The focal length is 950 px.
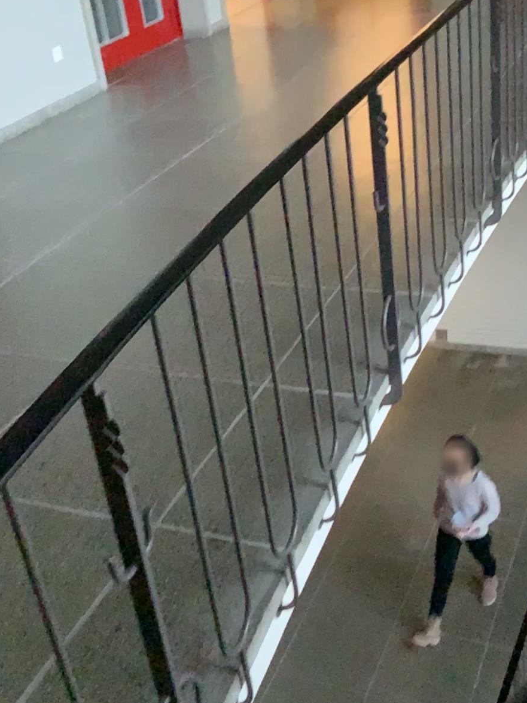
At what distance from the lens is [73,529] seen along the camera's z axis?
2462 mm

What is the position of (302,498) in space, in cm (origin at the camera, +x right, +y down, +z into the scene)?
(10, 38, 249)

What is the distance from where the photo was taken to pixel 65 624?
84.6 inches

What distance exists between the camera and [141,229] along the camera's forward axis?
13.6 feet

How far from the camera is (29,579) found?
7.39 feet

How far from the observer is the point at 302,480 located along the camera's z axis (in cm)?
255

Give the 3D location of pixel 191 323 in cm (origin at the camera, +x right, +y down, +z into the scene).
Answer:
(-14, -5, 183)

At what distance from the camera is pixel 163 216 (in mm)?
4241

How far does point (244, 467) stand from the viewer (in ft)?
8.44

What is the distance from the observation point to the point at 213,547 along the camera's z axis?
2.30 metres

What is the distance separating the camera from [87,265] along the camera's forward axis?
3907mm

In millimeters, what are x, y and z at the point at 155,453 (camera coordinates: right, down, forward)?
(-286, 270, 2543)
